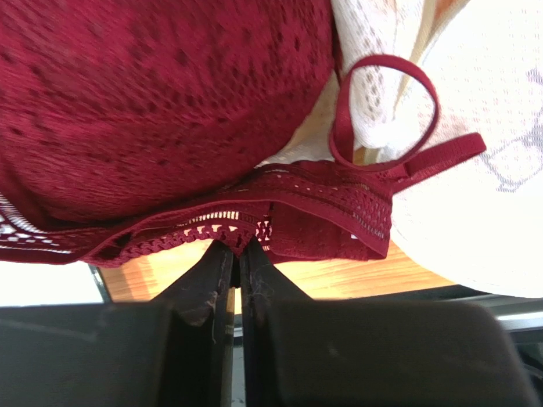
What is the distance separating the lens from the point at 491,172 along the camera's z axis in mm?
189

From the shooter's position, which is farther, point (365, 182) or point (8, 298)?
point (8, 298)

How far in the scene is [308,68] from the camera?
12.2cm

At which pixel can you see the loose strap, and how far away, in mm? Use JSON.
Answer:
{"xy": [383, 105], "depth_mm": 140}

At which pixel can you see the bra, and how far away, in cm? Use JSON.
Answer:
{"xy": [118, 105], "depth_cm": 10.0}

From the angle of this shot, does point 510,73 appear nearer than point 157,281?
Yes

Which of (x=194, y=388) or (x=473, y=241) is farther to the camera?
(x=473, y=241)

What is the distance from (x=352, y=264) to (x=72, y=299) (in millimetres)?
184

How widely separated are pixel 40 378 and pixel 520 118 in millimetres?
205

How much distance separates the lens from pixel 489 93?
17.6cm

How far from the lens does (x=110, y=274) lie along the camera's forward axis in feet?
0.796

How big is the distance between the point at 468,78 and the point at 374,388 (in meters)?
0.179

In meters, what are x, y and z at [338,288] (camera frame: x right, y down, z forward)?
(0.041, 0.052, 0.234)

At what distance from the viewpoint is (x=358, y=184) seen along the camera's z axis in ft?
0.491

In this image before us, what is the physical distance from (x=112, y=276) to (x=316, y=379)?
0.243m

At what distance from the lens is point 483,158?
0.187 m

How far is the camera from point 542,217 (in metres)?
0.193

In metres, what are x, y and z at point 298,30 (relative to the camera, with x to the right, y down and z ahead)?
(0.008, -0.053, 0.116)

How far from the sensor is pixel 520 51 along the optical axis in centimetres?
16.9
